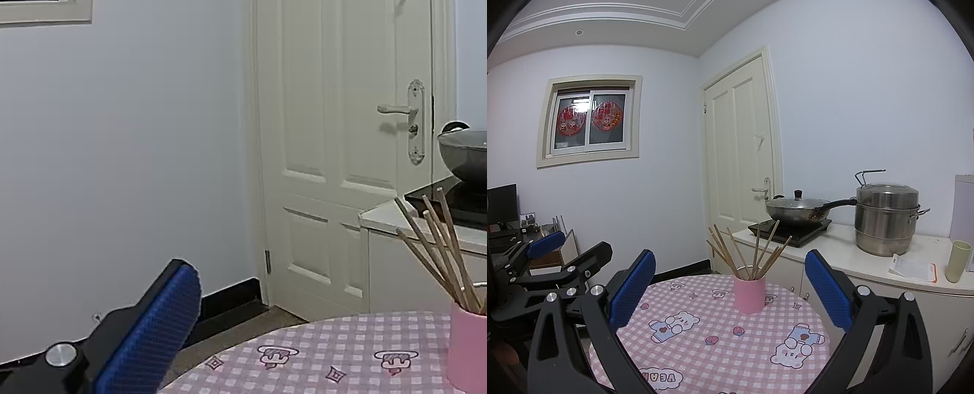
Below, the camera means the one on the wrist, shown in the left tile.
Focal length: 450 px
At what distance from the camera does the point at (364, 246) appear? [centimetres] ~86.0 centimetres
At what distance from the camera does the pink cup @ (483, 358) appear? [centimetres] ~39.8 centimetres
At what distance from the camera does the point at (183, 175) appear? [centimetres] ~181.9 centimetres
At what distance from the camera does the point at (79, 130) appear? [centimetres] ~154.2 centimetres
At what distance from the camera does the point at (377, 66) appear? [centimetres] ~131.1 centimetres
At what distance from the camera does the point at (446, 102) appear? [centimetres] ~113.2 centimetres
